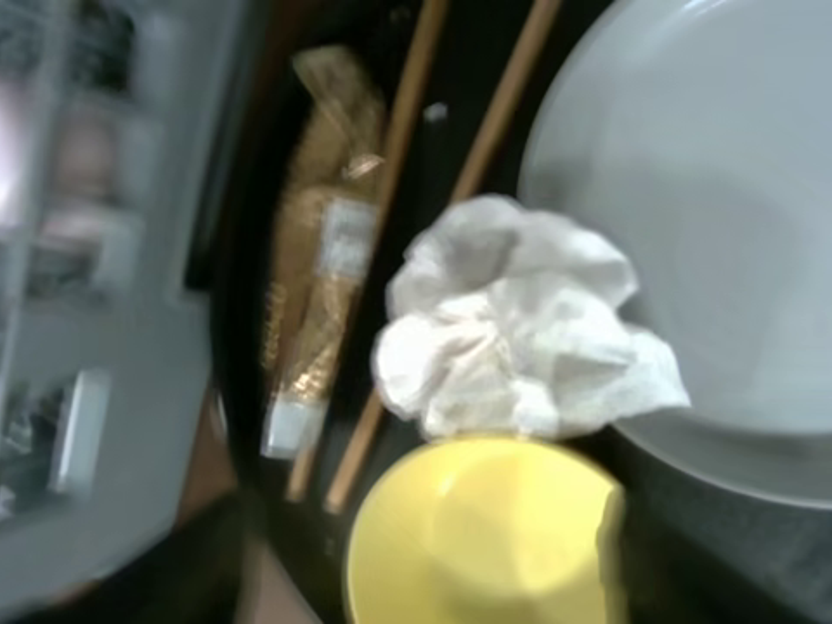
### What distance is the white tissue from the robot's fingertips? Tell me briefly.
Close to 0.09 m.

